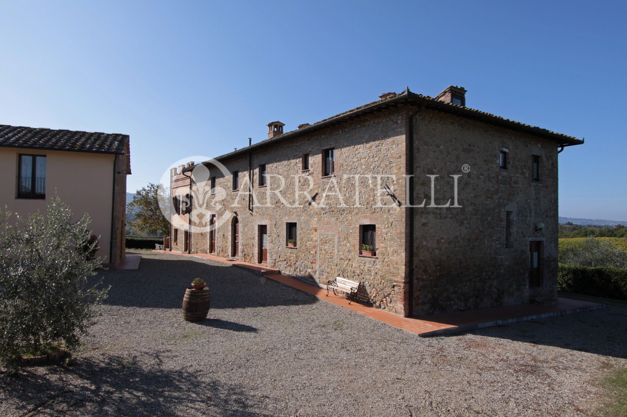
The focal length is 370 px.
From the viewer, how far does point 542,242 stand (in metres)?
13.8

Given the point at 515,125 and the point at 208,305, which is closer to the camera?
the point at 208,305

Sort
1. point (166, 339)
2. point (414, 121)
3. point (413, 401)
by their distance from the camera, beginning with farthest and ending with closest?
point (414, 121) → point (166, 339) → point (413, 401)

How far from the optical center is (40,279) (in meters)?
5.05

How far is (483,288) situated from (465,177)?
353 centimetres

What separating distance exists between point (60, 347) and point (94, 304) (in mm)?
1104

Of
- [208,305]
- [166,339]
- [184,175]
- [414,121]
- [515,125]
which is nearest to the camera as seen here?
[166,339]

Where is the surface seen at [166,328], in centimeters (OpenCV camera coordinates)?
(-298, 244, 755)

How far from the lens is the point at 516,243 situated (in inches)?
500

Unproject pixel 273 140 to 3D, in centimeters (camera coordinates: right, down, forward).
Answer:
(-157, -270, 1472)

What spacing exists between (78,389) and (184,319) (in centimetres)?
348

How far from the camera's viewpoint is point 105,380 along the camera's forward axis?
5031 mm

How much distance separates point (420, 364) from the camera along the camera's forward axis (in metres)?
6.59

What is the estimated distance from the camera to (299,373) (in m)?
5.72

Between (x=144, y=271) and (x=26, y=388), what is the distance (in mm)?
9292

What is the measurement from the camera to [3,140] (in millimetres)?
12344

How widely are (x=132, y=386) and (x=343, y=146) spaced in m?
8.84

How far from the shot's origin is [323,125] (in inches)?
472

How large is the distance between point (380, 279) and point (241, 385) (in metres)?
5.99

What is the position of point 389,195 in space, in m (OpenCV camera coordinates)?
(2.07, -0.37, 10.17)

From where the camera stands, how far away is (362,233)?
1122 centimetres

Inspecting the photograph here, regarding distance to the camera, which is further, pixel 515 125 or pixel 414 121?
pixel 515 125

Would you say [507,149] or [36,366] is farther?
[507,149]
